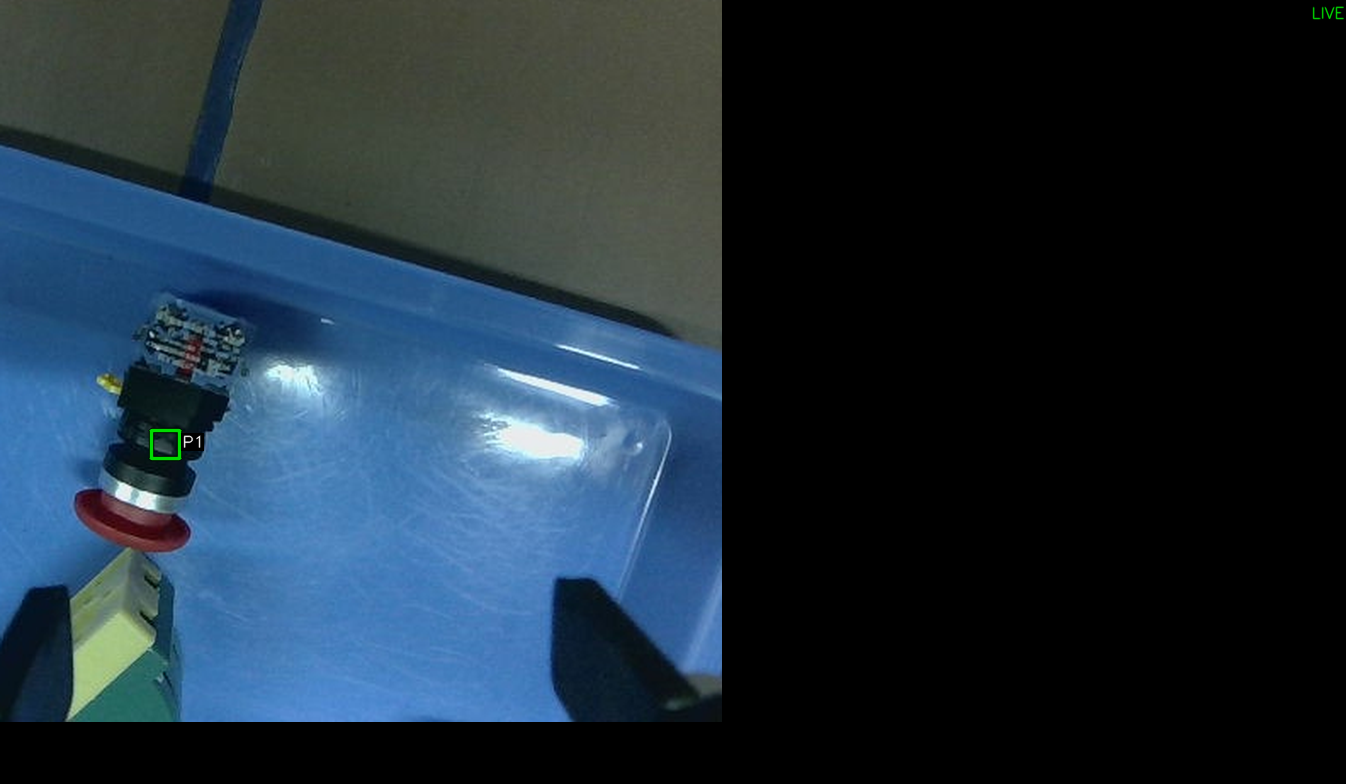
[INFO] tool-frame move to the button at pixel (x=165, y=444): Left by 37 mm; up by 10 mm; forward by 79 mm
